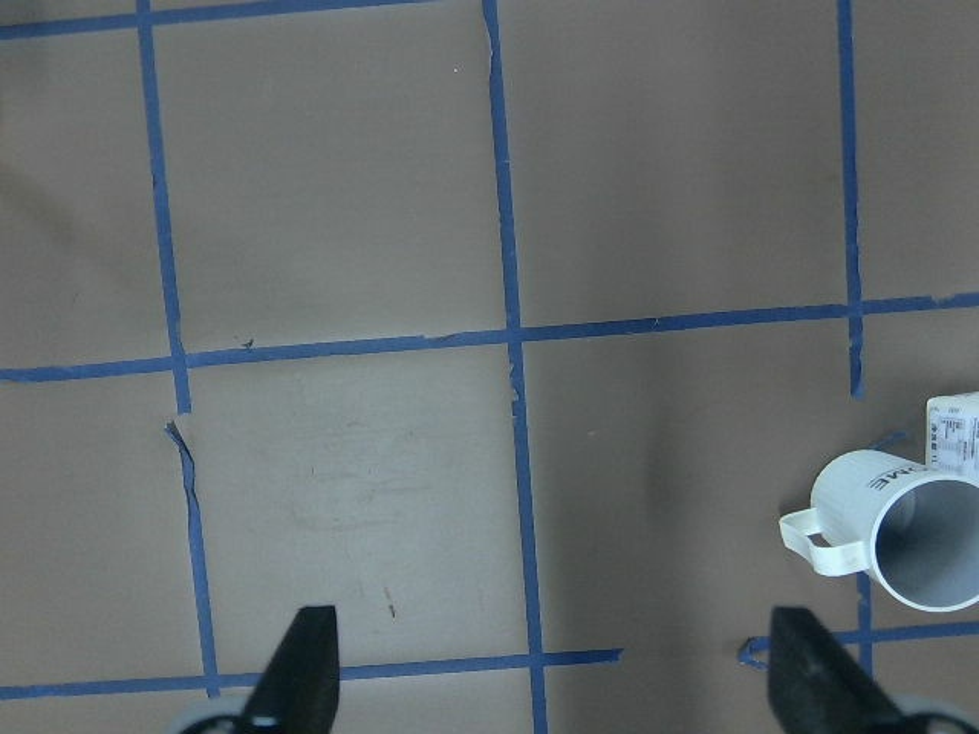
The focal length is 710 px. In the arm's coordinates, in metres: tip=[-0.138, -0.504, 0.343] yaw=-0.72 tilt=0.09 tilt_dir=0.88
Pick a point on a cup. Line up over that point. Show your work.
Cup: at (923, 526)
Spot straight below the gripper: (517, 438)
Offset right in the picture ≈ 0.278 m
Offset up in the picture ≈ -0.066 m
Picture right, in the arm's axes = (cos(yaw), sin(yaw)) = (cos(-0.72), sin(-0.72)) = (0.752, -0.659)
Picture up, in the arm's axes = (-sin(yaw), cos(yaw)) = (0.659, 0.752)
Move = offset right × picture right + offset up × picture up = 0.278 × (0.752, -0.659) + (-0.066) × (0.659, 0.752) = (0.166, -0.233) m
Target = tip + move = (-0.138, -0.504) + (0.166, -0.233) = (0.028, -0.737) m
Distance to move = √(0.166² + (-0.233)²) = 0.286 m
Lined up to begin with (within 0.02 m)? 0.286 ≥ 0.02, so no
